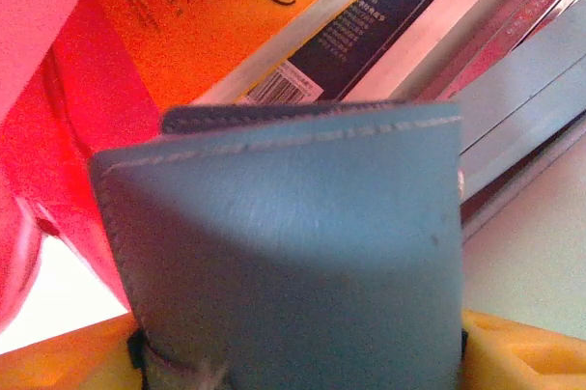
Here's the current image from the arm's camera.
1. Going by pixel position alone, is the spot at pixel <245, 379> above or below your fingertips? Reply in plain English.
In the picture, the spot at pixel <245, 379> is below the fingertips.
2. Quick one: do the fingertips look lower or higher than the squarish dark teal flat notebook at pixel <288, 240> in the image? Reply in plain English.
The fingertips are lower in the image.
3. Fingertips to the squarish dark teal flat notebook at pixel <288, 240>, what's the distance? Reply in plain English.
Straight-line range from the fingertips to the squarish dark teal flat notebook at pixel <288, 240>: 4.5 centimeters.
